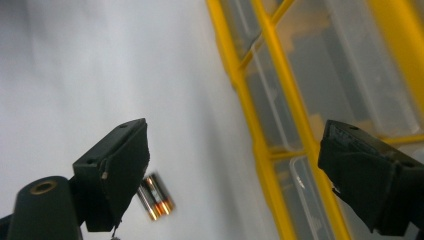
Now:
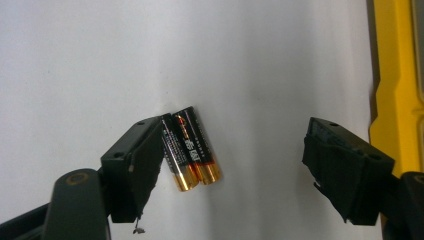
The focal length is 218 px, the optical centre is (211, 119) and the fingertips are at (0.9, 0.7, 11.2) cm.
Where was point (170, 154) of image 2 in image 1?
[144, 200]
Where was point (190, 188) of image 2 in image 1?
[158, 218]
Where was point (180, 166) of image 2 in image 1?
[150, 205]
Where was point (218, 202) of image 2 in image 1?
[176, 225]
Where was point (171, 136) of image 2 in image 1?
[143, 189]
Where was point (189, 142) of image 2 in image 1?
[154, 192]
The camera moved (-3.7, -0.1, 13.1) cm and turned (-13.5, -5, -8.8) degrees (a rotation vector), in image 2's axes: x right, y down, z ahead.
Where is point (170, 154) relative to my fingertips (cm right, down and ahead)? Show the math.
Same point in image 1: (144, 200)
Lens distortion: small
With the camera's turn undone = (144, 200) rotated by (13.5, 5, 8.8) degrees = (160, 136)
Shift in y = 136 - 154 = -18 px
Pixels from centre = 136 - 119 = 17 px
Depth = (focal length · move down - pixels from centre · move ahead) / shift = (218 · (-0.1) - 17 · 13.1) / (-18) = (-21.8 - 222.7) / (-18) = -244.5 / (-18) = 13.6 cm
Right of the camera = (x - centre x) · depth / focal length = (170 - 211) · 13.6 / 218 = -2.6 cm
Down from the camera = (y - centre y) · depth / focal length = (154 - 119) · 13.6 / 218 = 2.2 cm
From the fingertips = (right, down, depth) - fingertips = (-2.6, 2.2, 13.6) - (0.9, 0.7, 11.2) = (-3.5, 1.5, 2.4) cm
Is that point where the fingertips would close? no
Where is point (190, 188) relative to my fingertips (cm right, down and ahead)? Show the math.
Same point in image 1: (158, 218)
Lens distortion: small
With the camera's turn undone = (158, 218) rotated by (13.5, 5, 8.8) degrees = (171, 153)
Shift in y = 153 - 188 = -35 px
Pixels from centre = 153 - 119 = 34 px
Depth = (focal length · move down - pixels from centre · move ahead) / shift = (218 · (-0.1) - 34 · 13.1) / (-35) = (-21.8 - 445.4) / (-35) = -467.2 / (-35) = 13.3 cm
Right of the camera = (x - centre x) · depth / focal length = (190 - 211) · 13.3 / 218 = -1.3 cm
Down from the camera = (y - centre y) · depth / focal length = (188 - 119) · 13.3 / 218 = 4.2 cm
From the fingertips = (right, down, depth) - fingertips = (-1.3, 4.2, 13.3) - (0.9, 0.7, 11.2) = (-2.2, 3.5, 2.1) cm
Is that point where the fingertips would close? no
